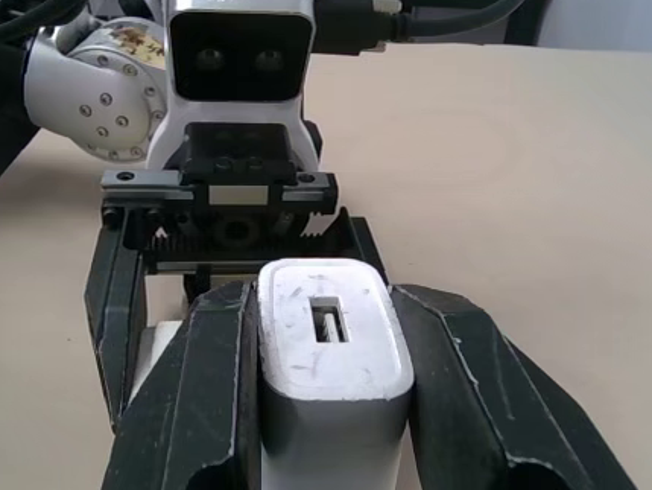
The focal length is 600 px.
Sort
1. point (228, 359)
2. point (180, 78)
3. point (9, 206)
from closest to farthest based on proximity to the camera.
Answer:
point (228, 359)
point (180, 78)
point (9, 206)

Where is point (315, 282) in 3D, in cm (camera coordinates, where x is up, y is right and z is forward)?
(-0.6, -0.2, 10.0)

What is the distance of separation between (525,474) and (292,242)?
140mm

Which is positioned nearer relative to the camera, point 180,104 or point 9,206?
point 180,104

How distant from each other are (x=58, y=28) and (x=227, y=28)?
135mm

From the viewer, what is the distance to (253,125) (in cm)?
20.2

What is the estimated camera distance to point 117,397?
0.133 meters

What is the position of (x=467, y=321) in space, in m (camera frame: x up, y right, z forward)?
(-0.010, 0.018, 0.081)

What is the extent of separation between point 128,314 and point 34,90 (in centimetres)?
16.9

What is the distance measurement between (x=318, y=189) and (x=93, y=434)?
96 millimetres

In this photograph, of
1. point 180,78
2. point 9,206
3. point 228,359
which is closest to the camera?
point 228,359

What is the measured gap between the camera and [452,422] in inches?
2.84

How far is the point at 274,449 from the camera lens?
0.085 metres

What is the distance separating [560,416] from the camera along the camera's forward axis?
6.7cm

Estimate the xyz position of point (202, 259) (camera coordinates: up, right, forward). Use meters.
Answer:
(-0.005, -0.039, 0.186)

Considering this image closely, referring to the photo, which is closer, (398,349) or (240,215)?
(398,349)

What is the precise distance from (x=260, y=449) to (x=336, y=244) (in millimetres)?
118

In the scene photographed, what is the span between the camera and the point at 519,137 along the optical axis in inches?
17.02

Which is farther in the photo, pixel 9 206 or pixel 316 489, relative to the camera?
pixel 9 206

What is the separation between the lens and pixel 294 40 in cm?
17.3

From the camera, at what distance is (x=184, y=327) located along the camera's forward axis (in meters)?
0.079

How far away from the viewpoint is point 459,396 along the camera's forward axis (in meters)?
0.070

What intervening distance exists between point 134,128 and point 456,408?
0.237 m
